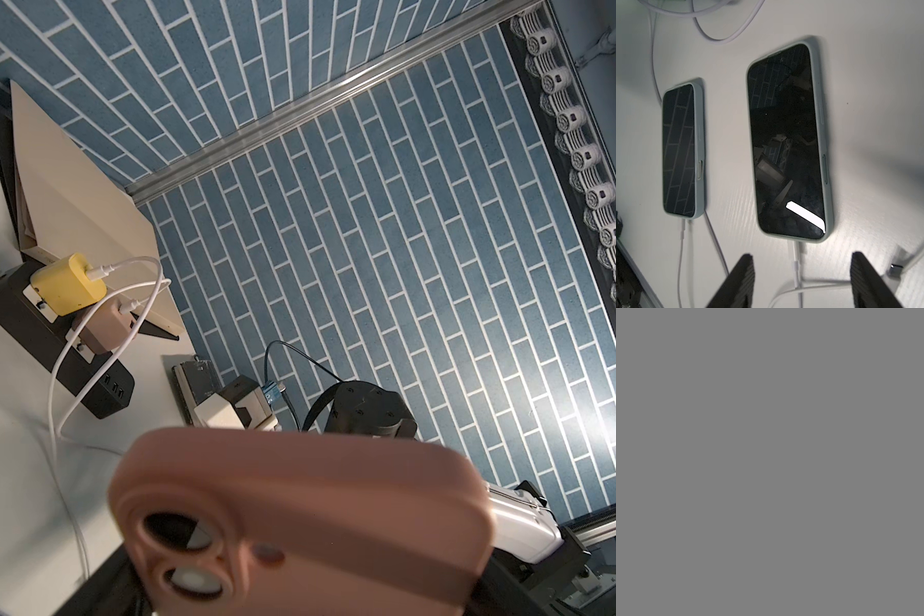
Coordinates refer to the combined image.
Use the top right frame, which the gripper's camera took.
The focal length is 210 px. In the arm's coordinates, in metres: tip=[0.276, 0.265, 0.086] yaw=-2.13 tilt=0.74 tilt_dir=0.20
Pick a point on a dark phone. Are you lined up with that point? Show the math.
Dark phone: pixel (786, 139)
Spot straight below the gripper: (849, 216)
Offset right in the image ≈ -0.051 m
Offset up in the image ≈ 0.053 m
Image right, in the arm's axes = (cos(yaw), sin(yaw)) = (cos(-2.13), sin(-2.13)) = (-0.531, -0.848)
Image up, in the arm's axes = (-sin(yaw), cos(yaw)) = (0.848, -0.531)
Move = offset right · image right + offset up · image up = -0.051 · (-0.531, -0.848) + 0.053 · (0.848, -0.531) = (0.072, 0.015) m
Goal = tip + move = (0.276, 0.265) + (0.072, 0.015) = (0.348, 0.280) m
Length of the move = √(0.072² + 0.015²) = 0.074 m
Lined up (within 0.02 m)? 0.074 ≥ 0.02, so no
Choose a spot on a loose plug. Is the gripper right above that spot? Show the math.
Loose plug: pixel (895, 269)
Spot straight below the gripper: (849, 216)
Offset right in the image ≈ 0.032 m
Offset up in the image ≈ -0.026 m
Image right, in the arm's axes = (cos(yaw), sin(yaw)) = (cos(-2.13), sin(-2.13)) = (-0.531, -0.848)
Image up, in the arm's axes = (-sin(yaw), cos(yaw)) = (0.848, -0.531)
Move = offset right · image right + offset up · image up = 0.032 · (-0.531, -0.848) + (-0.026) · (0.848, -0.531) = (-0.039, -0.013) m
Goal = tip + move = (0.276, 0.265) + (-0.039, -0.013) = (0.237, 0.252) m
Length of the move = √((-0.039)² + (-0.013)²) = 0.041 m
Lined up (within 0.02 m)? 0.041 ≥ 0.02, so no
